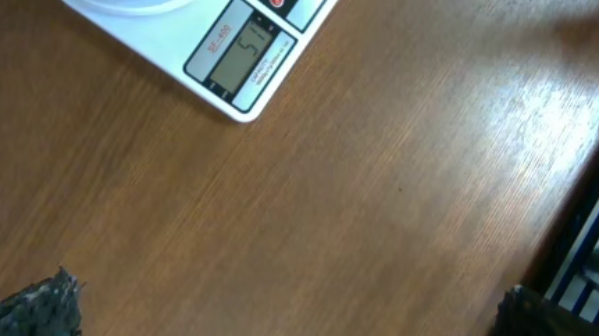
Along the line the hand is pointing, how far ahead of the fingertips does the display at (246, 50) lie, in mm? About 250 millimetres.
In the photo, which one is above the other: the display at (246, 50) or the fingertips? The display at (246, 50).
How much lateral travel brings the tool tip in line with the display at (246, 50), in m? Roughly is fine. Left: 0.03 metres.
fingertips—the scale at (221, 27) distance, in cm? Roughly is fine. About 26 centimetres.
